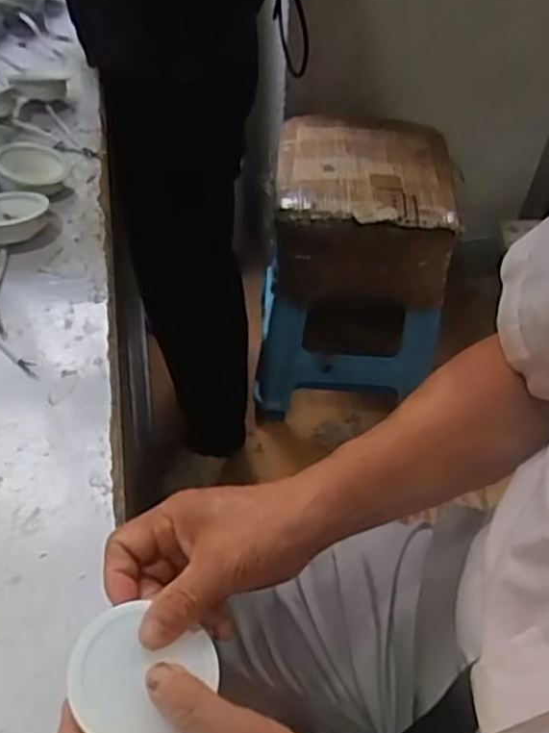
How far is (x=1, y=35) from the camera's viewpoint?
0.938 metres

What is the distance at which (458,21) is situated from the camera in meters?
1.224

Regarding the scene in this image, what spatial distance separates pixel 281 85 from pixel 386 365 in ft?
1.813

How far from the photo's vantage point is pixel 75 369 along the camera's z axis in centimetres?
54.5

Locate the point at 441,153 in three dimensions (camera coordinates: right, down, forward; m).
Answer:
(0.291, -0.370, 1.170)

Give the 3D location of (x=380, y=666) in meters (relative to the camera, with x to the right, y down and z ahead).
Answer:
(0.079, 0.224, 0.504)

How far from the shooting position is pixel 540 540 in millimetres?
316

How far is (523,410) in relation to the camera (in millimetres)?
431

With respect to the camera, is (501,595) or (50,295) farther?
(50,295)

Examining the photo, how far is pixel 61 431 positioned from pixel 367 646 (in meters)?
0.282

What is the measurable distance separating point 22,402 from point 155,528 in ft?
0.665

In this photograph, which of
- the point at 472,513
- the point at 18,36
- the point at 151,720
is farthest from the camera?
the point at 18,36

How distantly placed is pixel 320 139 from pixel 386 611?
0.901 meters

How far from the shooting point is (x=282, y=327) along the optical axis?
1283 millimetres

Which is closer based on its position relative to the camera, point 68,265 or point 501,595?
point 501,595

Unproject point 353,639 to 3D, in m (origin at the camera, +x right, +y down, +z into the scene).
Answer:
(0.061, 0.210, 0.522)

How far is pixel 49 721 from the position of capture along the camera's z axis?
38.4cm

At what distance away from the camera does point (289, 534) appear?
0.367 m

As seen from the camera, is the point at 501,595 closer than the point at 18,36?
Yes

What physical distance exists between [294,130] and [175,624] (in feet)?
3.320

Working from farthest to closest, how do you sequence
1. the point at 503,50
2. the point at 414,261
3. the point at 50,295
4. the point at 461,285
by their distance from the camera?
the point at 461,285, the point at 503,50, the point at 414,261, the point at 50,295

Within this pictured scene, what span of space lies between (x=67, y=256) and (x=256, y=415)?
33.32 inches

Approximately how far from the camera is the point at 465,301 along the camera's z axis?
1844 mm
